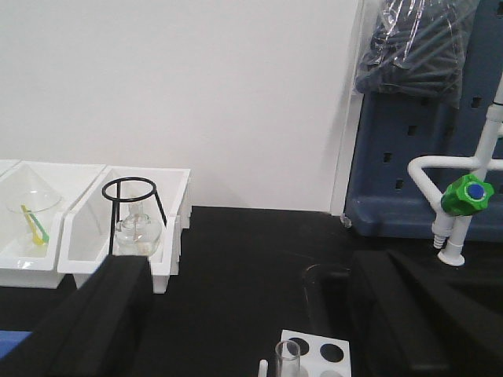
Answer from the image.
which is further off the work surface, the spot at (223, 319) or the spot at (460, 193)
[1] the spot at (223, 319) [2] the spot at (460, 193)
2
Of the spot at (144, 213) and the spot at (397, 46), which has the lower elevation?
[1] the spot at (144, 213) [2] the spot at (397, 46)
1
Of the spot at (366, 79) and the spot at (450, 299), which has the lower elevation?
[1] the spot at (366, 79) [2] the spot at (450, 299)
1
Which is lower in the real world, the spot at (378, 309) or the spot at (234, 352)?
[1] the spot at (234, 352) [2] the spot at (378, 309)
1
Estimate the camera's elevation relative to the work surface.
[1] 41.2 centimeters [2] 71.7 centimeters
1
